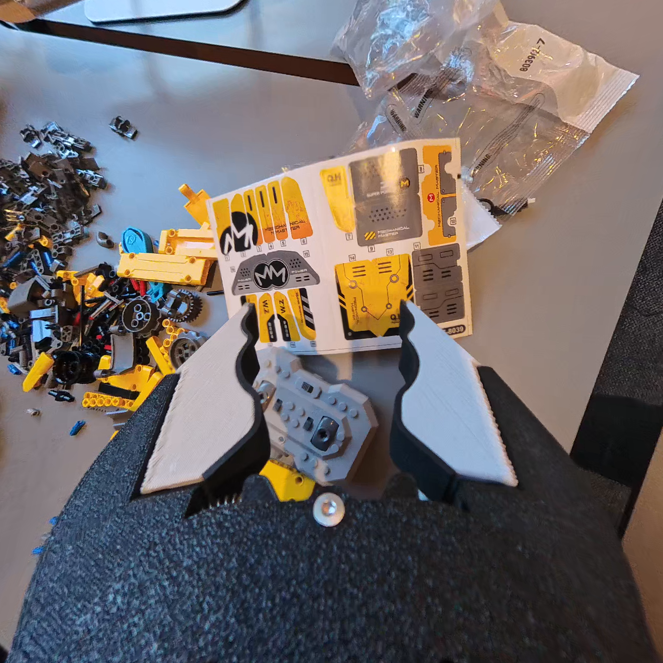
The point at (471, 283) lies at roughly 20.6 centimetres from the camera.
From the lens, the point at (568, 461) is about 6.5 centimetres away.
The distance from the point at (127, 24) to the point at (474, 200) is 45.0 centimetres.
